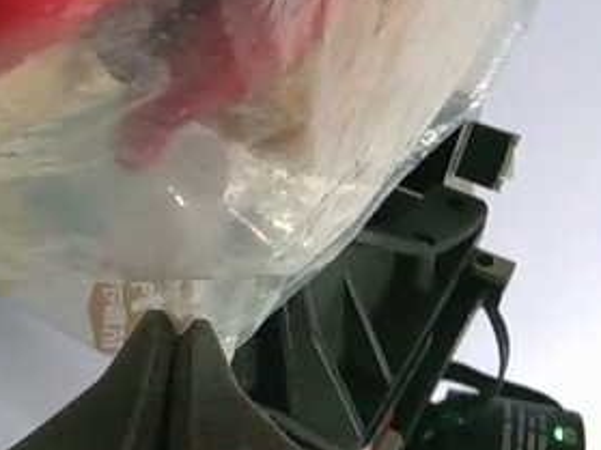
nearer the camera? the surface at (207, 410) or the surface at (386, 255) the surface at (207, 410)
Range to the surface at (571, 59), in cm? roughly 83.9 cm
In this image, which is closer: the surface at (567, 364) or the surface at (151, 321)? the surface at (151, 321)
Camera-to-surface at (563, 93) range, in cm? roughly 84.0 cm
